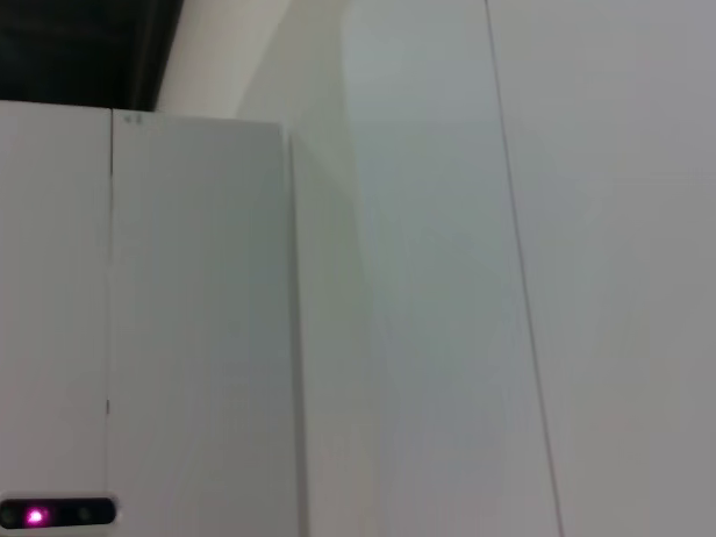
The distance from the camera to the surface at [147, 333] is 120.1 centimetres.
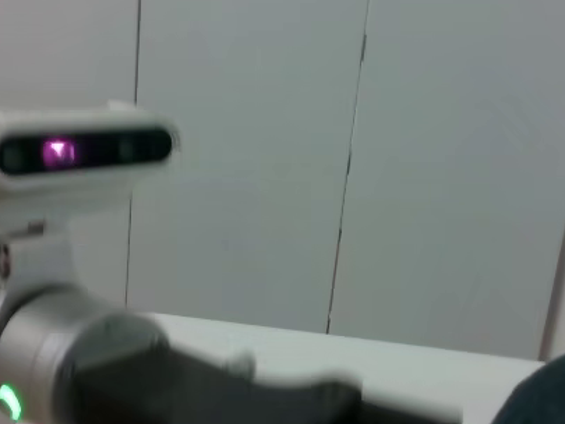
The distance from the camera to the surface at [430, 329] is 131.0 centimetres.
